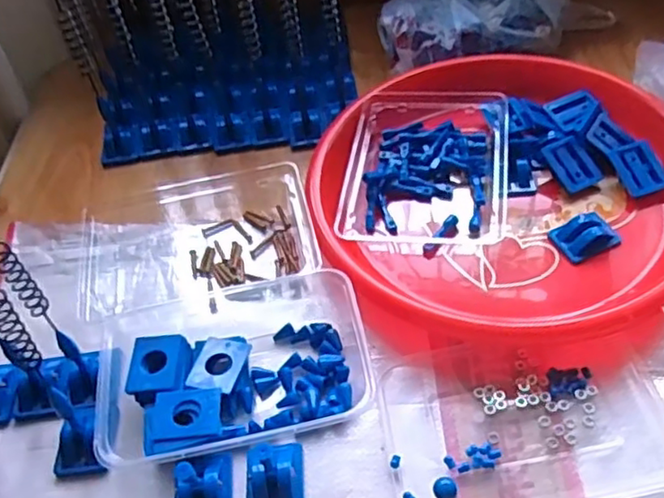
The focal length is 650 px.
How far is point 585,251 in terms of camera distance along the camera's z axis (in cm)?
46.4

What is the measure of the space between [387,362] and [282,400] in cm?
7.4

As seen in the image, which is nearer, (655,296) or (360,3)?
(655,296)

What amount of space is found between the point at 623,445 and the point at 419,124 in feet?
1.022

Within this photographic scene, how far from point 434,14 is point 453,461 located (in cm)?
42.8

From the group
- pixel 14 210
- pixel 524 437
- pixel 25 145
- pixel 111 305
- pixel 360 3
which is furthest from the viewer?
pixel 360 3

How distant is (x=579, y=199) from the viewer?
0.512m

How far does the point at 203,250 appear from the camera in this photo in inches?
20.67

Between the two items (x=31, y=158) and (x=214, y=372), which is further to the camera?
(x=31, y=158)

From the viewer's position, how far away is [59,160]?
62.6cm

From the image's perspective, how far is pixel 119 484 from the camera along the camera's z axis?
0.402 m

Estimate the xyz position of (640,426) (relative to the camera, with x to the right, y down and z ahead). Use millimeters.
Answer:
(186, 107, 381)

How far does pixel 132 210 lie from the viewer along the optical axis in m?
0.569

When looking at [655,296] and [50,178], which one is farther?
[50,178]

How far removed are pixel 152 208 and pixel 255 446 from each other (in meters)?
0.257

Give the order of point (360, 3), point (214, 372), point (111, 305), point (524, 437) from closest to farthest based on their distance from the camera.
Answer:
1. point (524, 437)
2. point (214, 372)
3. point (111, 305)
4. point (360, 3)

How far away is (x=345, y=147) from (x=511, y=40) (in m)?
0.216

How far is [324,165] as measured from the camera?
0.523m

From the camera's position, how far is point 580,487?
36.2 centimetres

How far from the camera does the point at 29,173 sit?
619mm

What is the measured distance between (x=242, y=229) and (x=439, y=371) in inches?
8.08

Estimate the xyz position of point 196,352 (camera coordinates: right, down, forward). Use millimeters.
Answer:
(-91, 70, 438)

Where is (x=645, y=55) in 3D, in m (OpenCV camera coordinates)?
(0.262, -0.161, 0.536)
